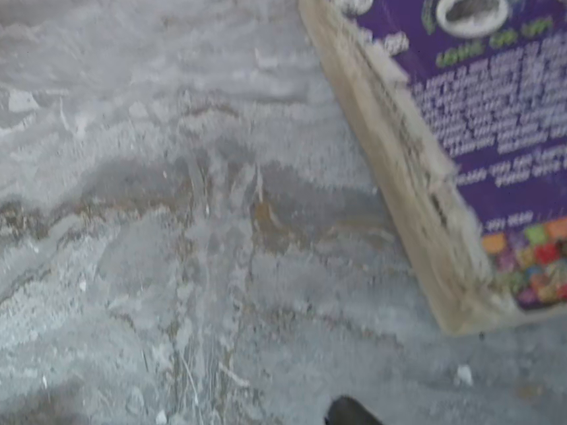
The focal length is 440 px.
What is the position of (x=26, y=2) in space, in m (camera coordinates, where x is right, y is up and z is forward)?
(-0.227, 0.182, 0.347)

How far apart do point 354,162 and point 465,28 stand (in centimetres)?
7.9

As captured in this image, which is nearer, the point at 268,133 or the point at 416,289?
the point at 416,289

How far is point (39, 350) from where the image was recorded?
255 mm

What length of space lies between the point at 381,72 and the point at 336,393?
0.150 meters

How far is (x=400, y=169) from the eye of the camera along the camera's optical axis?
0.244 m

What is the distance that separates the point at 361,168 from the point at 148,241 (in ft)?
0.419

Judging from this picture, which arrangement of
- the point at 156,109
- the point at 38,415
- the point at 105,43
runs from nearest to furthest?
the point at 38,415
the point at 156,109
the point at 105,43

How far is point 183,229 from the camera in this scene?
0.271m

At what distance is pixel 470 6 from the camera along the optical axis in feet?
0.876

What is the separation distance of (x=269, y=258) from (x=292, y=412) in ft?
0.235

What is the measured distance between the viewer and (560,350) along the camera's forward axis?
0.245 meters

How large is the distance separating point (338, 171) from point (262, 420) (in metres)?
0.130

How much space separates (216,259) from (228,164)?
0.056 metres

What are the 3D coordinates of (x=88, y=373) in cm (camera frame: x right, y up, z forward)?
(-11.3, -9.1, 25.0)

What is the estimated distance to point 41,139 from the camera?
0.300m

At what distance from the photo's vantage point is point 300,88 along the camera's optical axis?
292 millimetres

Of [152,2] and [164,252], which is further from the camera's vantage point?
[152,2]

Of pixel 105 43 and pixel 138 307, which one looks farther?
pixel 105 43

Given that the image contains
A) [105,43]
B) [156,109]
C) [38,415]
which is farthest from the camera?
[105,43]

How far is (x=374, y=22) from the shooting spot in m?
0.266

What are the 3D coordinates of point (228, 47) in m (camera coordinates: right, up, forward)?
(-0.037, 0.107, 0.307)

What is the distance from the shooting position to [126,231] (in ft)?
0.896
